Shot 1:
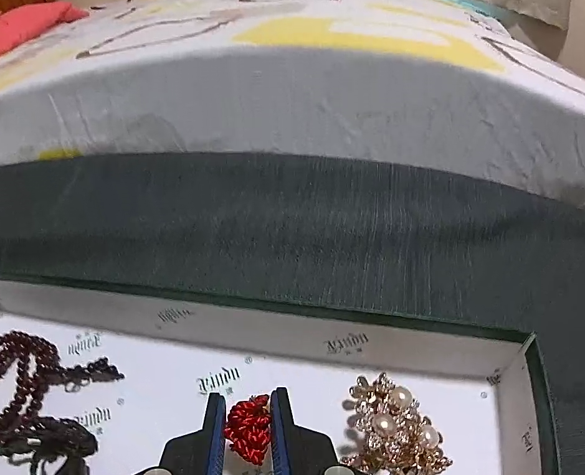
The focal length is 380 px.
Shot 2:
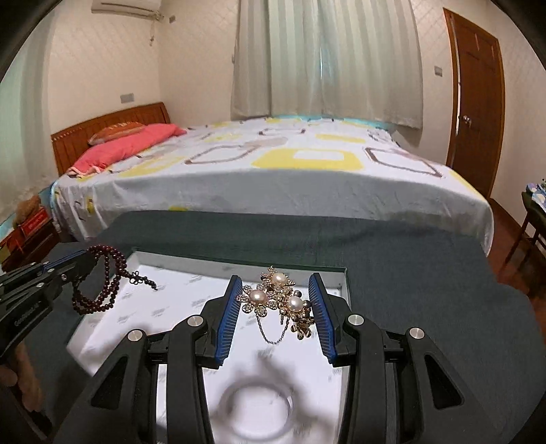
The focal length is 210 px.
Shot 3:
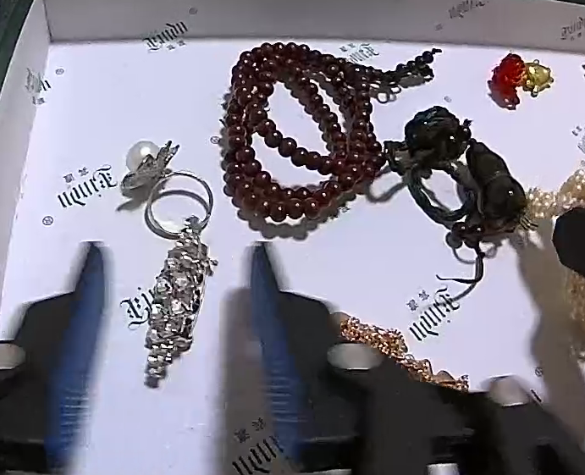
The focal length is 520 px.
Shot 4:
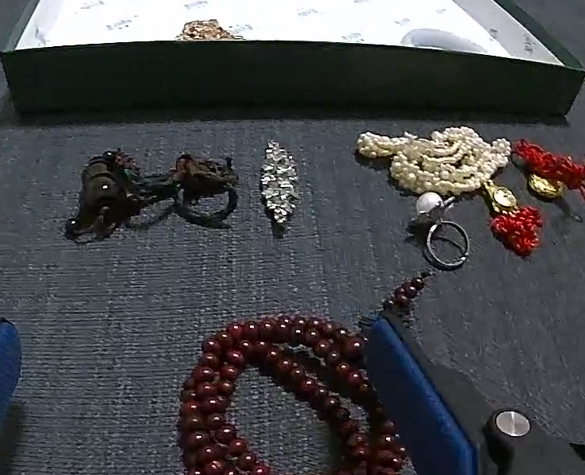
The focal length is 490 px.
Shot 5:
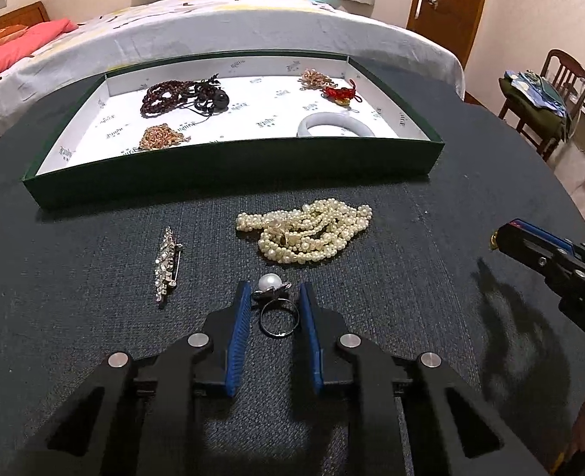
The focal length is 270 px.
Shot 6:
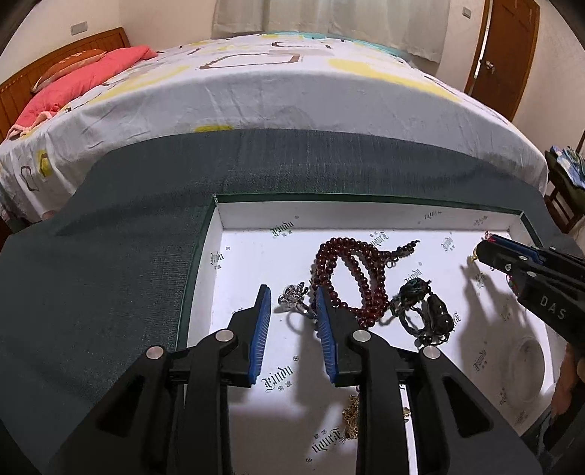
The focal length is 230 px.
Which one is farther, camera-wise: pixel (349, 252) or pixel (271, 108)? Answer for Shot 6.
pixel (271, 108)
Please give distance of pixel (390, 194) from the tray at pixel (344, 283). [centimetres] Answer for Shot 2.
25.1cm
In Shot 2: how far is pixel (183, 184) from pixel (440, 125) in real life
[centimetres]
206.0cm
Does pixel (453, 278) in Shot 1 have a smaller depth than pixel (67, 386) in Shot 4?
no
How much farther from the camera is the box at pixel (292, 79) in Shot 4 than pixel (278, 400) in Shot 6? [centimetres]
11.7cm
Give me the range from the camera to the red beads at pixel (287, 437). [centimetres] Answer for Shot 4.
13.1cm
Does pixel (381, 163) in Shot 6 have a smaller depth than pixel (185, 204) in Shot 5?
no
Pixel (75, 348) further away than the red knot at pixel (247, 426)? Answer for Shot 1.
yes
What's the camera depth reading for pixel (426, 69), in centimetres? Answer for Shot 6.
121.7cm
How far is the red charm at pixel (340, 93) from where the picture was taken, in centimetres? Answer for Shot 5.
25.3cm
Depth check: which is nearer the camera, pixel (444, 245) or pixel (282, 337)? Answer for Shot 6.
pixel (282, 337)
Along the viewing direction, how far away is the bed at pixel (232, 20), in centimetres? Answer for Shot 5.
37.6cm
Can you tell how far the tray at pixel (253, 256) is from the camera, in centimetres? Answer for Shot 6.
16.2cm
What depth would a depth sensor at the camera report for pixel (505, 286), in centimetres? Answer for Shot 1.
20.8cm
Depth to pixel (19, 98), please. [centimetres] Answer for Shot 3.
14.4cm
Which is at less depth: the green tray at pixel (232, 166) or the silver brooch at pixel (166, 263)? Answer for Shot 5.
the silver brooch
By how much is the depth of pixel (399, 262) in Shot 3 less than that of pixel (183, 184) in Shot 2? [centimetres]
34.1cm
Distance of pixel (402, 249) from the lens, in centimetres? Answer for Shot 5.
15.8cm
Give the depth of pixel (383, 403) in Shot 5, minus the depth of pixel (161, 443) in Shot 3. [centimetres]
-6.4cm
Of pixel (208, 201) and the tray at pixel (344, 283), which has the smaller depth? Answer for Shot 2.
the tray at pixel (344, 283)
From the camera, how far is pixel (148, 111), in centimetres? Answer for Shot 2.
154.5cm
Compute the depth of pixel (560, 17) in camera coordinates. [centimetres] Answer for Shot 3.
21.4cm
